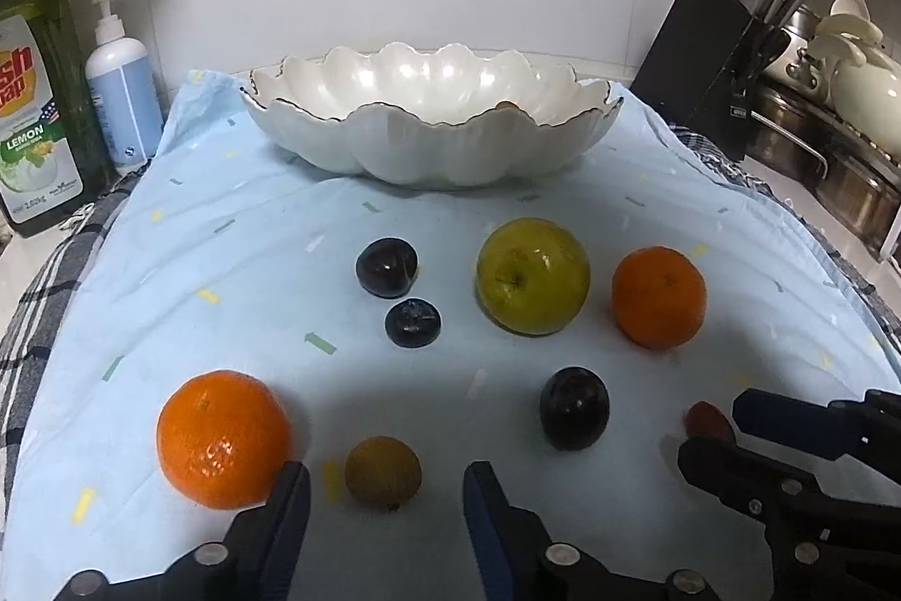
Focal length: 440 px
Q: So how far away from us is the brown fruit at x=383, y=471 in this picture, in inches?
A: Roughly 5.0 inches
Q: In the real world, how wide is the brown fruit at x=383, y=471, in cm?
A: Roughly 2.4 centimetres
